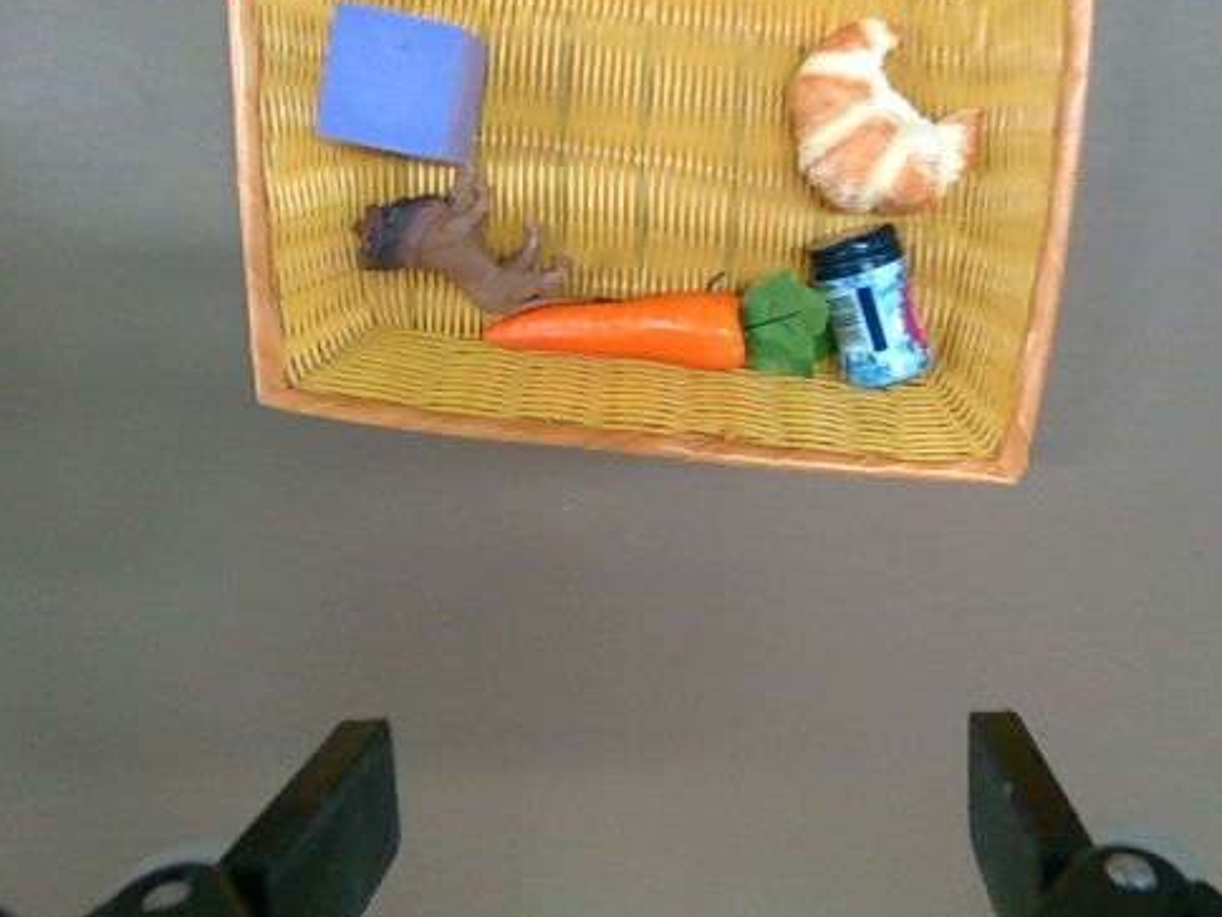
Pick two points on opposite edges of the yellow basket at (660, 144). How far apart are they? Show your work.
Real size ≈ 39.3 cm
Opposite edges: (235, 97), (1073, 190)
Size in pixels = √((1073 − 235)² + (190 − 97)²) = 843 px
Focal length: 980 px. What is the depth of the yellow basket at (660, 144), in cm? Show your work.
Distance = focal length × real size ÷ size in pixels = 980 × 39.3 ÷ 843 = 45.7 cm
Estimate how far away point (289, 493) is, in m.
0.557
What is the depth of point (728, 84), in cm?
50.6
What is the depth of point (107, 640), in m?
0.575
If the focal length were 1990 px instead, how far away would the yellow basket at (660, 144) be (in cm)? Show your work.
Distance = focal length × real size ÷ size in pixels = 1990 × 39.3 ÷ 843 = 92.8 cm
